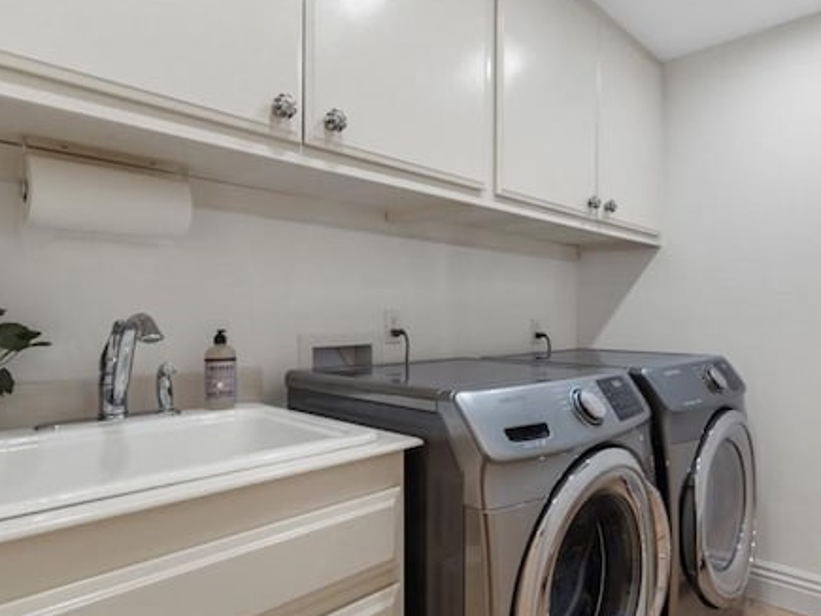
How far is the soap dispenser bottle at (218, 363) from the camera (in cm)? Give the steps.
Endpoints: (219, 328), (221, 408)
Physical size ≈ 19.2 cm
Apparent size = √((221 - 219)² + (408 - 328)²) = 80 px
Focal length ≈ 540 px
Depth = focal length · physical size / apparent size = 540 · 19.2 / 80 = 129.6 cm
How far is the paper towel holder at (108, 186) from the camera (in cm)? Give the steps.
Endpoints: (23, 185), (193, 209)
Physical size ≈ 35.2 cm
Apparent size = √((193 - 23)² + (209 - 185)²) = 172 px
Depth = focal length · physical size / apparent size = 540 · 35.2 / 172 = 110.5 cm
